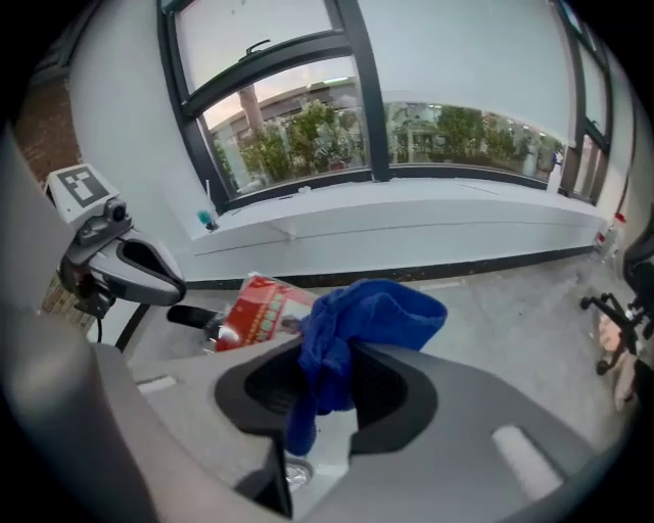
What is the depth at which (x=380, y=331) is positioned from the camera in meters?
0.093

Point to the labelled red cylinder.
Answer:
(264, 310)

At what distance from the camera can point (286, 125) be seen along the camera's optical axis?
582 mm

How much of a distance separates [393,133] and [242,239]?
83.9 centimetres

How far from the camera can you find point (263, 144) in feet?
2.120

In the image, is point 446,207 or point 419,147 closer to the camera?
point 446,207

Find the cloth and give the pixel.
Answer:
[358, 322]

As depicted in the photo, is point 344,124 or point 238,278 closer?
point 344,124

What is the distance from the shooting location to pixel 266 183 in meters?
0.781

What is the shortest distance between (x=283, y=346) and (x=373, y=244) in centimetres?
53.6

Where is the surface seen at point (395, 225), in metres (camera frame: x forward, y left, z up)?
(0.505, -0.236, 0.128)

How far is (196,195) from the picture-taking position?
2.172 feet

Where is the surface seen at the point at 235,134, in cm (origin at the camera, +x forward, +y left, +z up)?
(60.7, 49.4, 68.2)

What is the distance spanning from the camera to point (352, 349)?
0.292 feet

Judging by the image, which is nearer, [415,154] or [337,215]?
[337,215]

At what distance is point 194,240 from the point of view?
25.28 inches

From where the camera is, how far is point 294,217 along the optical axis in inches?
20.65

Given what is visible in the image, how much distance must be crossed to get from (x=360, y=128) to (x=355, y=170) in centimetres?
20.1

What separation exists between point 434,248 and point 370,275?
0.292 m
